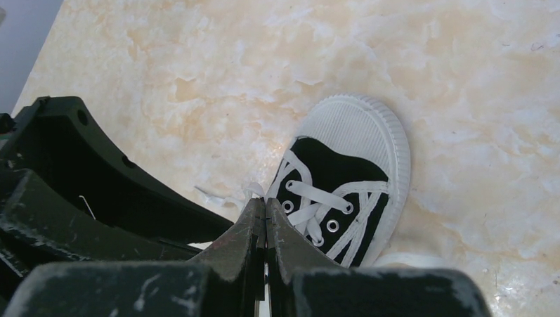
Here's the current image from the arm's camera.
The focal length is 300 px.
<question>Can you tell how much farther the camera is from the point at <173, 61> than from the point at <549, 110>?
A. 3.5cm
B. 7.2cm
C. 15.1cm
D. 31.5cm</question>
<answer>C. 15.1cm</answer>
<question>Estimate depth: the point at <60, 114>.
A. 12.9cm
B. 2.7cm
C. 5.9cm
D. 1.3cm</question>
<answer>A. 12.9cm</answer>
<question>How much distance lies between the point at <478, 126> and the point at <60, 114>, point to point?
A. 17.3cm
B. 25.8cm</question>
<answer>B. 25.8cm</answer>
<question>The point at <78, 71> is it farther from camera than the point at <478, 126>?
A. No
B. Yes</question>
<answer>B. Yes</answer>
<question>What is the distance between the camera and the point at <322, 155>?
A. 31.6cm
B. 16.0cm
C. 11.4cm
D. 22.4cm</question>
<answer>D. 22.4cm</answer>
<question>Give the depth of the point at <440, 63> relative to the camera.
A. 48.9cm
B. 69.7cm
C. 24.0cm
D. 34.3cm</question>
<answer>C. 24.0cm</answer>
